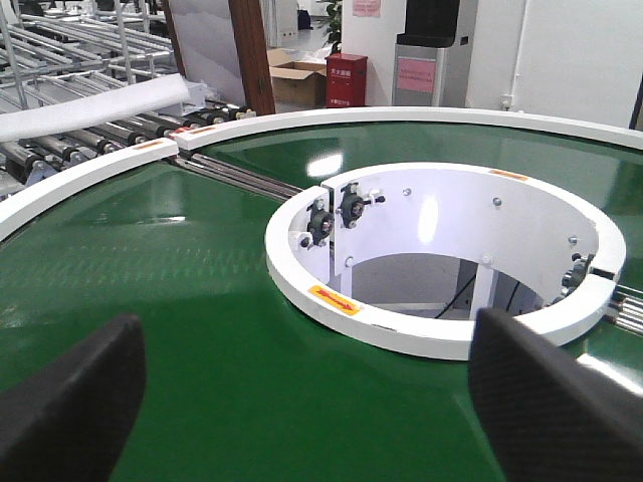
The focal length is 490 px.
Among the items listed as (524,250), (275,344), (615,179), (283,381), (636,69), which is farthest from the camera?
(636,69)

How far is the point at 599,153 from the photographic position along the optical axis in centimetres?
132.4

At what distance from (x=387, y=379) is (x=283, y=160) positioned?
821mm

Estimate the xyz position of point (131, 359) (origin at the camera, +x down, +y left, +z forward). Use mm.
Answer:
(31, 38, 110)

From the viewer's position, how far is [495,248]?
1.131 m

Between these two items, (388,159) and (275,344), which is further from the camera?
(388,159)

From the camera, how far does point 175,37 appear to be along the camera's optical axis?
6.913 ft

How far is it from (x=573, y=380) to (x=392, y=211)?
1.086 meters

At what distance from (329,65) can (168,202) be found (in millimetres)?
3541

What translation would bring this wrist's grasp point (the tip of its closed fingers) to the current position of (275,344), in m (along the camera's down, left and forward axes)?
(0.136, 0.041, 0.544)

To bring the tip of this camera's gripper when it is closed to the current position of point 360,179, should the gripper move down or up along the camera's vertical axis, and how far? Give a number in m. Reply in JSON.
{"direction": "up", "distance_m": 0.122}

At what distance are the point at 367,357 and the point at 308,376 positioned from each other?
0.080 meters

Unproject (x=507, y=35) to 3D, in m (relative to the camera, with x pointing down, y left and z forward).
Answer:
(-1.276, -1.391, 3.440)

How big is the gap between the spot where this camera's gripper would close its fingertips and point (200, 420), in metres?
0.494

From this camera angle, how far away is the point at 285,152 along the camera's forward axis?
138.8cm

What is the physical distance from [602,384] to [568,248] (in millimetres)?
962

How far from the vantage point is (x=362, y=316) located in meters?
0.652

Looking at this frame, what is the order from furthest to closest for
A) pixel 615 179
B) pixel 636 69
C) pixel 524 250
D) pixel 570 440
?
pixel 636 69 > pixel 615 179 > pixel 524 250 > pixel 570 440

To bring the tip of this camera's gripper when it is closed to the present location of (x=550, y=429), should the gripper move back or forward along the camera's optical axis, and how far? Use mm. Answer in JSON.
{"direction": "back", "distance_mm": 33}

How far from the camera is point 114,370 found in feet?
0.329

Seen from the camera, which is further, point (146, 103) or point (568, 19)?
point (568, 19)

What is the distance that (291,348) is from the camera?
0.658m

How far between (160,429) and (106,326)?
0.508 metres

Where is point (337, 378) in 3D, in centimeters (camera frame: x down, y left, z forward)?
(19.3, -3.8, 60.9)

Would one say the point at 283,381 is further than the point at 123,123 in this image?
No

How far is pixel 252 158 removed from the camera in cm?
133.6

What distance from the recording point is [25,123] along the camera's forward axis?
161.6 cm
